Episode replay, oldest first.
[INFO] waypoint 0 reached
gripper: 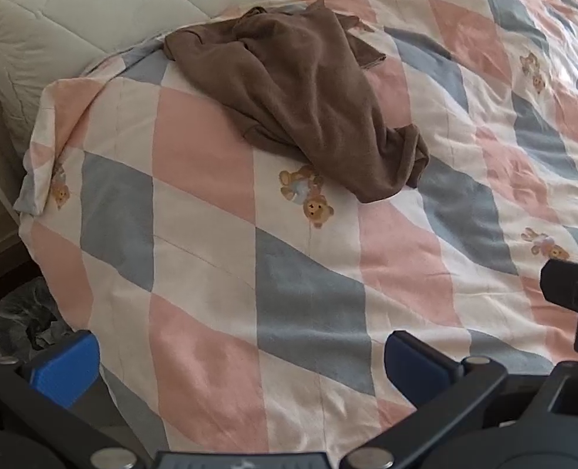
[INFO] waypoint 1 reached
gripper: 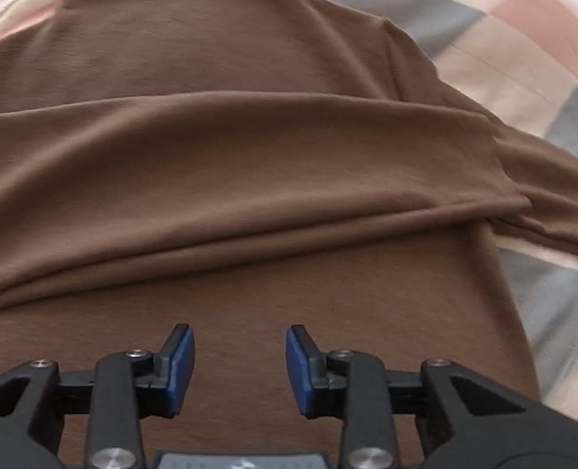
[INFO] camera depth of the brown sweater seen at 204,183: 23.5 cm
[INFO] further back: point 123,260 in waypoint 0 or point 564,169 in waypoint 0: point 564,169 in waypoint 0
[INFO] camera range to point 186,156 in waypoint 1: 23.7 cm
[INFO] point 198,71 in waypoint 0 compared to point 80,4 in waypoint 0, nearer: point 198,71 in waypoint 0
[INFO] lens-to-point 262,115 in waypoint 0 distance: 51.2 cm
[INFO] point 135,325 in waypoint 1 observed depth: 19.2 cm
